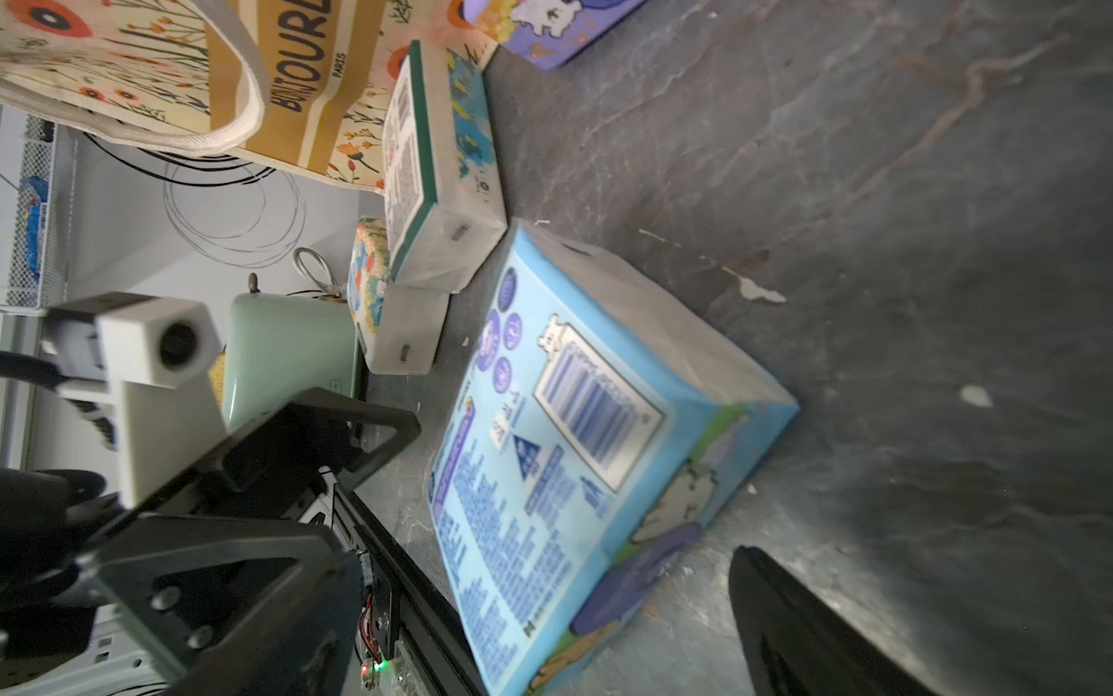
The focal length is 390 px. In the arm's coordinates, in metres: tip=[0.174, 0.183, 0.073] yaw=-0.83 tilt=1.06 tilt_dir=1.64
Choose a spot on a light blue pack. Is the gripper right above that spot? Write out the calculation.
Light blue pack: pixel (620, 416)
Spot straight below the gripper: (587, 556)
Offset right in the image ≈ 0.013 m
Offset up in the image ≈ 0.034 m
Image right, in the arm's axes = (cos(yaw), sin(yaw)) = (cos(-0.83), sin(-0.83)) = (0.675, -0.738)
Image up, in the arm's axes = (-sin(yaw), cos(yaw)) = (0.738, 0.675)
Move = offset right * image right + offset up * image up = 0.013 * (0.675, -0.738) + 0.034 * (0.738, 0.675) = (0.034, 0.013) m
Goal = tip + move = (0.174, 0.183) + (0.034, 0.013) = (0.208, 0.196) m
Distance to move = sqrt(0.034^2 + 0.013^2) = 0.036 m
Lined up (within 0.02 m)? 0.036 >= 0.02, so no
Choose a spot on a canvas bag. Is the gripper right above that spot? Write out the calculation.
Canvas bag: pixel (264, 80)
Spot straight below the gripper: (587, 556)
Offset right in the image ≈ -0.197 m
Offset up in the image ≈ 0.214 m
Image right, in the arm's axes = (cos(yaw), sin(yaw)) = (cos(-0.83), sin(-0.83)) = (0.675, -0.738)
Image up, in the arm's axes = (-sin(yaw), cos(yaw)) = (0.738, 0.675)
Move = offset right * image right + offset up * image up = -0.197 * (0.675, -0.738) + 0.214 * (0.738, 0.675) = (0.025, 0.290) m
Goal = tip + move = (0.174, 0.183) + (0.025, 0.290) = (0.199, 0.473) m
Distance to move = sqrt(0.025^2 + 0.290^2) = 0.291 m
Lined up (within 0.02 m)? 0.291 >= 0.02, so no
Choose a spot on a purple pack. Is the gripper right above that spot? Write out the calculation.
Purple pack: pixel (546, 30)
Spot straight below the gripper: (587, 556)
Offset right in the image ≈ -0.059 m
Offset up in the image ≈ 0.201 m
Image right, in the arm's axes = (cos(yaw), sin(yaw)) = (cos(-0.83), sin(-0.83)) = (0.675, -0.738)
Image up, in the arm's axes = (-sin(yaw), cos(yaw)) = (0.738, 0.675)
Move = offset right * image right + offset up * image up = -0.059 * (0.675, -0.738) + 0.201 * (0.738, 0.675) = (0.109, 0.179) m
Goal = tip + move = (0.174, 0.183) + (0.109, 0.179) = (0.283, 0.362) m
Distance to move = sqrt(0.109^2 + 0.179^2) = 0.210 m
Lined up (within 0.02 m)? 0.210 >= 0.02, so no
